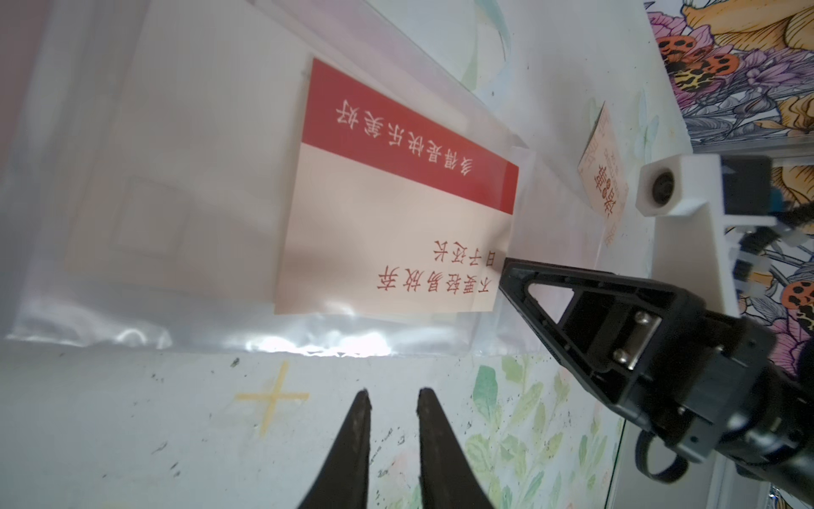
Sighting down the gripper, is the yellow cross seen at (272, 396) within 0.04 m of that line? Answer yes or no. no
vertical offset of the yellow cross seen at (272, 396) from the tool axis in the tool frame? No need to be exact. The TCP, moving up or down in the end effector's frame to center on the yellow cross seen at (272, 396), needs to go 1 in down.
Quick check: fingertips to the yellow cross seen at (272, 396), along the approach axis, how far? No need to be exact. The approach-axis offset between the TCP and the yellow cross seen at (272, 396) is 1 in.
